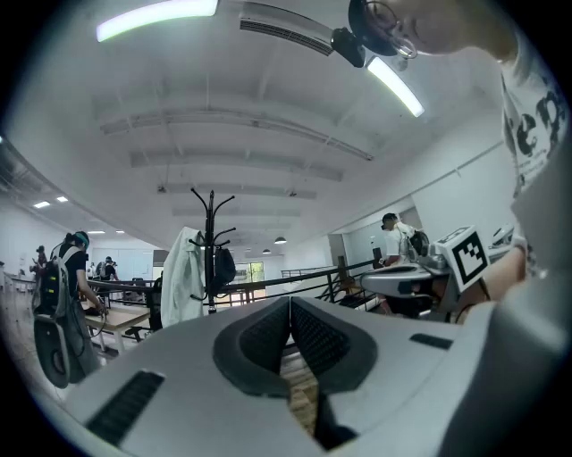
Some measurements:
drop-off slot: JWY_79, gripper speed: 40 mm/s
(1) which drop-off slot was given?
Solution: JWY_79
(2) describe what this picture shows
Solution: A fisheye view from a gripper in a large white room, with people wearing backpacks, a coat stand in the middle and someone leaning in close at the top right.
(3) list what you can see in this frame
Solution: Gripper jaws, a coat stand with a white garment and a dark bag, several people, a table, a black-and-white square marker, railings and ceiling lights.
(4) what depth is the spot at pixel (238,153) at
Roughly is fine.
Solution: 2.8 m
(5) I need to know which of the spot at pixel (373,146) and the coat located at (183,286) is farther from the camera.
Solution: The spot at pixel (373,146)
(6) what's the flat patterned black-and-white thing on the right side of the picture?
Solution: a square fiducial marker
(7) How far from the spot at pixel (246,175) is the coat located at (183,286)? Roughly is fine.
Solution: 3.4 m
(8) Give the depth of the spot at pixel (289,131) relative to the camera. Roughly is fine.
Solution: 2.1 m
